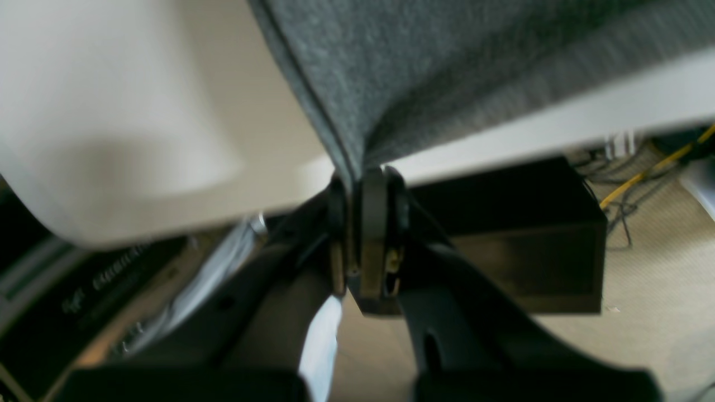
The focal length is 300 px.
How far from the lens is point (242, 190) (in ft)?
0.62

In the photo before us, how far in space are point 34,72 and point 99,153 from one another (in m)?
0.06

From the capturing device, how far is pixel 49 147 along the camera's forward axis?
21.4cm

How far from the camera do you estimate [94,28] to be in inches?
5.90

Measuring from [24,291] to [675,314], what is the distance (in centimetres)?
196.5

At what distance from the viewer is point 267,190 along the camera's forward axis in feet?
0.60

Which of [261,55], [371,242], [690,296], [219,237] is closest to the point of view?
[371,242]

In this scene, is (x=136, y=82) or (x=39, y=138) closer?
(x=136, y=82)

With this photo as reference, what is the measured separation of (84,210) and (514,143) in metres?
0.32

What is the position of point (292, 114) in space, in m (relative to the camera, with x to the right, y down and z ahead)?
(-0.035, -0.044, 0.150)

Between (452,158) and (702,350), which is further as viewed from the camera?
(702,350)

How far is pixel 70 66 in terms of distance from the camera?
0.552 ft

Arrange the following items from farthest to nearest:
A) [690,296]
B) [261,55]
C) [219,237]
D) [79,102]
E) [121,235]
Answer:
[690,296] → [219,237] → [121,235] → [79,102] → [261,55]

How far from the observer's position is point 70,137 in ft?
0.67

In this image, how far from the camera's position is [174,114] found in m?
0.17

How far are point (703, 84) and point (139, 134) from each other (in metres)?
0.27

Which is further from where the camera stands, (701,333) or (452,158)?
(701,333)

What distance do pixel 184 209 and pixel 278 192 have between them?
8.3 cm

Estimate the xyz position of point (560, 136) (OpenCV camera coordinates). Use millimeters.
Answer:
(82, -28, 126)

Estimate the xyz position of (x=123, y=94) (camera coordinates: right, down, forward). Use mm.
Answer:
(-136, -62, 170)

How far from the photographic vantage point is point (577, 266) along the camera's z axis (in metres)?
0.48

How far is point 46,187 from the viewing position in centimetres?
24.6

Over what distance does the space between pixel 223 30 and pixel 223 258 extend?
58.5 cm
